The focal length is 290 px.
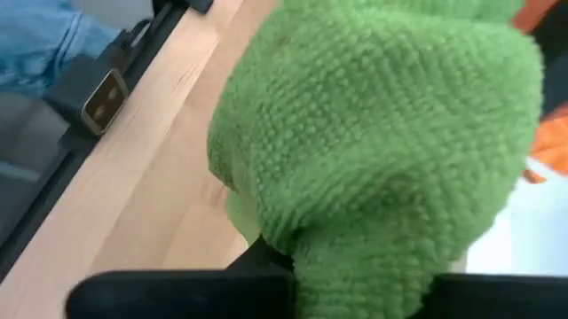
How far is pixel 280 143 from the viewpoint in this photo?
6.7 centimetres

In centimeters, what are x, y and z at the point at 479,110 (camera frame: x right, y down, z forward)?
(3.8, -1.0, 5.6)

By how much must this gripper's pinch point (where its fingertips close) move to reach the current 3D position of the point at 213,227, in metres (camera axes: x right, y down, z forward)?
(-0.074, 0.040, 0.144)

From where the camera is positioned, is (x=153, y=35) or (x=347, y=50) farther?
(x=153, y=35)

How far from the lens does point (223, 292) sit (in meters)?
0.036

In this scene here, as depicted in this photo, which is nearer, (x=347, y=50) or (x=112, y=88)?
(x=347, y=50)

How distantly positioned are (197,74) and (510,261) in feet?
1.403

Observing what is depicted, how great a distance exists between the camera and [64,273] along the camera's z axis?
0.210 metres

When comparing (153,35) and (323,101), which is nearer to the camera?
(323,101)

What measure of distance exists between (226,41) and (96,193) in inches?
7.68

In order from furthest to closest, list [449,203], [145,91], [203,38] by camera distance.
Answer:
[203,38]
[145,91]
[449,203]

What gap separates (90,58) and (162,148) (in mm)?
87

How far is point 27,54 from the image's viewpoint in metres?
0.397

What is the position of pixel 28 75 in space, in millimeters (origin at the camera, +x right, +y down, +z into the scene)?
(-369, -123, 409)

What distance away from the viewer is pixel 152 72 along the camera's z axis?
0.893 ft

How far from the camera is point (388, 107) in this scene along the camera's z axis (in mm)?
60

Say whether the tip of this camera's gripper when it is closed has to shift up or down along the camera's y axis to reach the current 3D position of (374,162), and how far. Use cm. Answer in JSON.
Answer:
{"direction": "up", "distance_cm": 1.8}

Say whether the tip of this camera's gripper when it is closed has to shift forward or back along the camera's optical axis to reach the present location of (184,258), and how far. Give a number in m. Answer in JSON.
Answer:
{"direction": "forward", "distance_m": 0.129}

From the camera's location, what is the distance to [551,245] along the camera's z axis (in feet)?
1.065

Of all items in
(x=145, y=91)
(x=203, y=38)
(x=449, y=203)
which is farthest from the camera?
(x=203, y=38)

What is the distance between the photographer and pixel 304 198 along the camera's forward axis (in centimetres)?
6.2

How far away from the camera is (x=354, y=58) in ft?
0.199

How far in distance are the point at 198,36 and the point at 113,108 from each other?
0.119 metres

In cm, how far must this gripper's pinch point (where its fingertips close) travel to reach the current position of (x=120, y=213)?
19.1

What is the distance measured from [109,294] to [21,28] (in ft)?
1.732

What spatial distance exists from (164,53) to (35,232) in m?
0.186

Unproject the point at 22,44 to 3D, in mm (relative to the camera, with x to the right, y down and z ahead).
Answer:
(-362, -160, 392)
